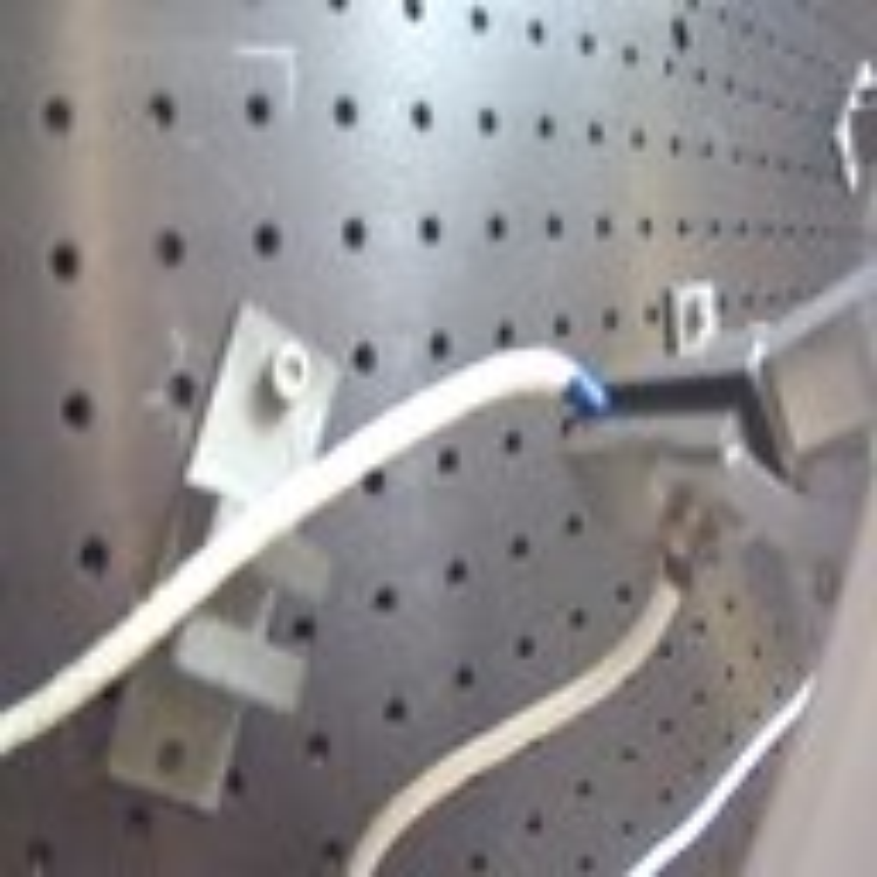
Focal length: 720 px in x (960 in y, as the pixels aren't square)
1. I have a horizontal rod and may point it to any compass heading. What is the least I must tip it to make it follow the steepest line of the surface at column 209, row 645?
roughly 2°
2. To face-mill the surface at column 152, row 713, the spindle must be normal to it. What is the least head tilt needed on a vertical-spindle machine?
roughly 1°
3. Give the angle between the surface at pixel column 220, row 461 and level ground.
roughly 4°
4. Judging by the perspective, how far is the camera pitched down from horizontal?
roughly 53°
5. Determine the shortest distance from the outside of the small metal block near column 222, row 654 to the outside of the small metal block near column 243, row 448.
roughly 1.7 cm
